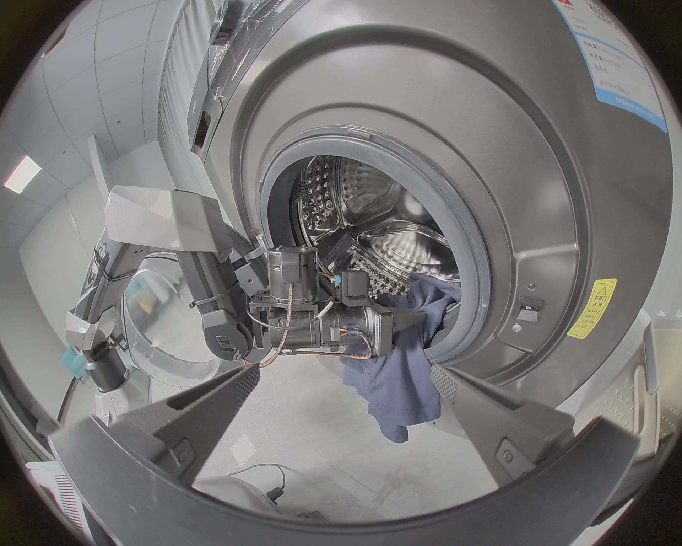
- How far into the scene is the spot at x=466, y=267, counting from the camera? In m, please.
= 0.118
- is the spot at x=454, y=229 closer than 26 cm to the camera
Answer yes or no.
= Yes
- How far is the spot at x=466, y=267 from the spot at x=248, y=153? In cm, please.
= 27.6
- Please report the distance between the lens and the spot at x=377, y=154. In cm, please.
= 11.1
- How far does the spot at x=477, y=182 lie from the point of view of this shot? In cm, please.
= 8.7
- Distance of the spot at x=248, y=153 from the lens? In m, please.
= 0.202
